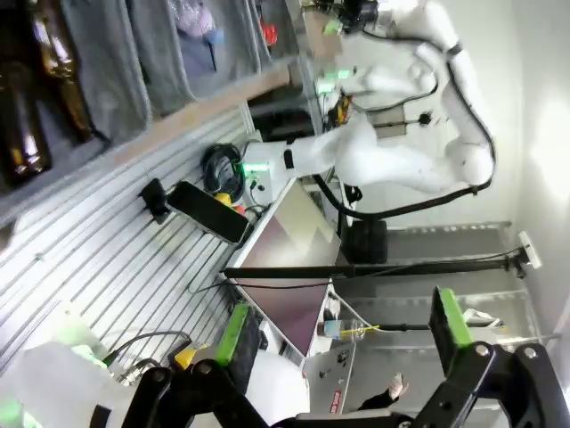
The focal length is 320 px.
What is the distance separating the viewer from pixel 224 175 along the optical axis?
84.6cm

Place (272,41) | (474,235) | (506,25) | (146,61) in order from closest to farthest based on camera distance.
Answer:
(146,61), (272,41), (506,25), (474,235)

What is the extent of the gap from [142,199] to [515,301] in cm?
357.6

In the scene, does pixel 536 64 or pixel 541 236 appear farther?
pixel 541 236

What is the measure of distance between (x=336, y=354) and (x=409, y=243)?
123.43 inches

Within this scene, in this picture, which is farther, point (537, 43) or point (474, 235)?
point (474, 235)

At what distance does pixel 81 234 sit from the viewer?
17.99 inches

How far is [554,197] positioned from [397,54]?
221.1 centimetres

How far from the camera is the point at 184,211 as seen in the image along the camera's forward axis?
57.6 centimetres

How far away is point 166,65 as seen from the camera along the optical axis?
356 mm

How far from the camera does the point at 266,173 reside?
934mm

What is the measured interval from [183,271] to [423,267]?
504 mm

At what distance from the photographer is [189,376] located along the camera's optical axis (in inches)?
3.75

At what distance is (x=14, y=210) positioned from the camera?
0.18 metres

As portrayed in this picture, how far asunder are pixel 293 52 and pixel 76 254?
2.576ft

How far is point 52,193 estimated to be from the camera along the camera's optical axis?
217 mm

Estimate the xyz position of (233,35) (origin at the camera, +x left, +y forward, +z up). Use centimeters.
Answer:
(10.4, 57.7, 37.1)

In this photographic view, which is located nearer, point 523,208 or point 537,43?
point 537,43

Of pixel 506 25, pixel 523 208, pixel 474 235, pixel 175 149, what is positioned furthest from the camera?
pixel 474 235

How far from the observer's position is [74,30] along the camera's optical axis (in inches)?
11.13

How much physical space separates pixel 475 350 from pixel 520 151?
396.2cm

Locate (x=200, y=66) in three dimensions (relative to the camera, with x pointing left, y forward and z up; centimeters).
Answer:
(15.6, 53.7, 28.1)

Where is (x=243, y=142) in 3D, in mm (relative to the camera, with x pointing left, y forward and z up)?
(130, 978, 238)
